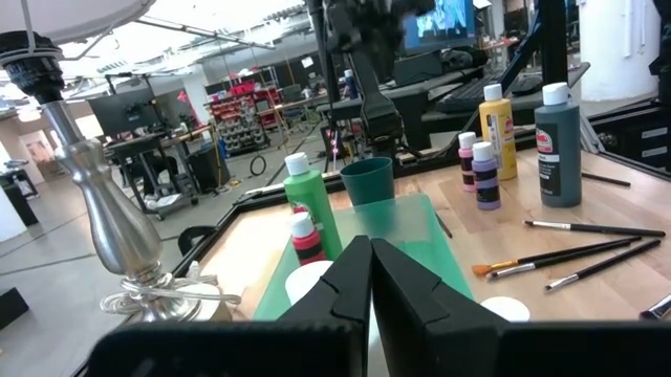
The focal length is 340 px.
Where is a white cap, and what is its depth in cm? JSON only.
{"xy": [556, 90], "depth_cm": 43.4}
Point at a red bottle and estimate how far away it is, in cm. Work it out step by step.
Position in the image: (306, 241)
Opposite edges: (293, 242), (319, 233)
Size in pixels = sqrt((319 - 293)**2 + (242 - 233)**2) = 28 px
Actual size ~ 3.4 cm
Depth = focal length * actual size / size in pixels = 340 * 3.4 / 28 = 41.3 cm
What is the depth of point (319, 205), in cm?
44.0
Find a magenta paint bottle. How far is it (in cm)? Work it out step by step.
Position in the image: (485, 165)
Opposite edges: (481, 143), (490, 209)
Size in pixels = sqrt((490 - 481)**2 + (209 - 143)**2) = 67 px
Actual size ~ 10.0 cm
Depth = focal length * actual size / size in pixels = 340 * 10.0 / 67 = 50.7 cm
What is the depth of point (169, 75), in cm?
426.3
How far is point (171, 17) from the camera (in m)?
4.082
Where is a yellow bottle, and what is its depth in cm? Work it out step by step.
Position in the image: (495, 108)
Opposite edges: (492, 85), (504, 179)
Size in pixels = sqrt((504 - 492)**2 + (179 - 85)**2) = 95 px
Actual size ~ 15.8 cm
Depth = focal length * actual size / size in pixels = 340 * 15.8 / 95 = 56.5 cm
